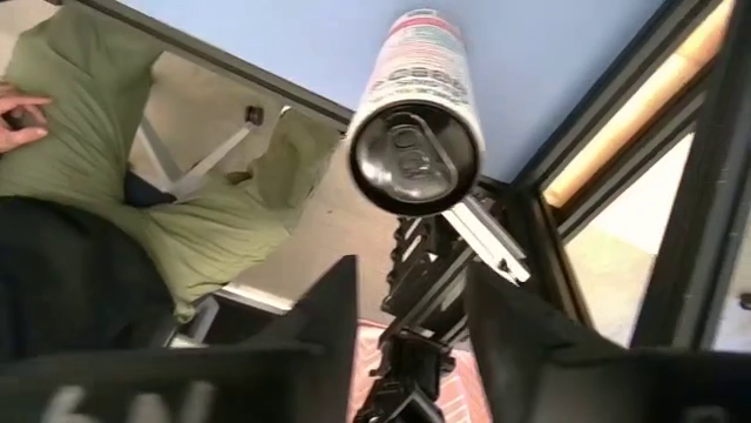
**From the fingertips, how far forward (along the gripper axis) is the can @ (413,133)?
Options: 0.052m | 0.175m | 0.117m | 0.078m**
0.052m

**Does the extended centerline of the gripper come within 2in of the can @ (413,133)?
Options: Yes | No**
Yes

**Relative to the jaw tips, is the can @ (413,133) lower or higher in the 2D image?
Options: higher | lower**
higher

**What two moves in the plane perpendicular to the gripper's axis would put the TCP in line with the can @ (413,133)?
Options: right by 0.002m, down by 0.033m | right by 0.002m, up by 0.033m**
right by 0.002m, up by 0.033m

